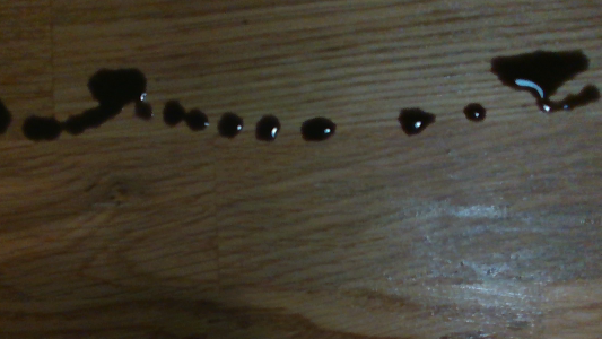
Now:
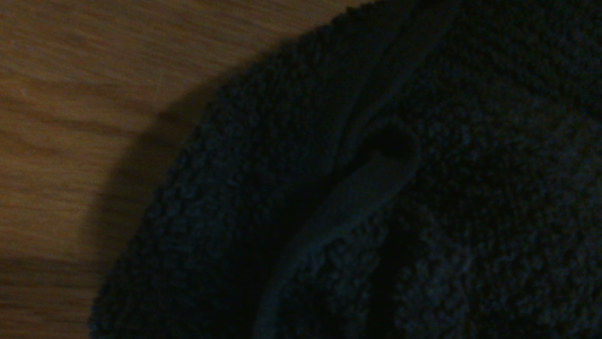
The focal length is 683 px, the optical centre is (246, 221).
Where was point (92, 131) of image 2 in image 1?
out of view
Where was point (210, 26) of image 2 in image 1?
out of view
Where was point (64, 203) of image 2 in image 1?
out of view
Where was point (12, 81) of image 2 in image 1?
out of view
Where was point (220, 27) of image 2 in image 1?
out of view
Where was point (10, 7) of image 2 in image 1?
out of view
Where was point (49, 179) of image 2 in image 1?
out of view
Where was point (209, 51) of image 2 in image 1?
out of view
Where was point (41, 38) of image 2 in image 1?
out of view
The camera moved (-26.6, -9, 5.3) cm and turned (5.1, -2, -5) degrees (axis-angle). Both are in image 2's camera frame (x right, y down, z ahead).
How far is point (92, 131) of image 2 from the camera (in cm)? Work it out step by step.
In image 1: out of view, so can't triangulate
Depth: about 19.2 cm
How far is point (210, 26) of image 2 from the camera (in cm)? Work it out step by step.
In image 1: out of view, so can't triangulate
Depth: about 19.5 cm
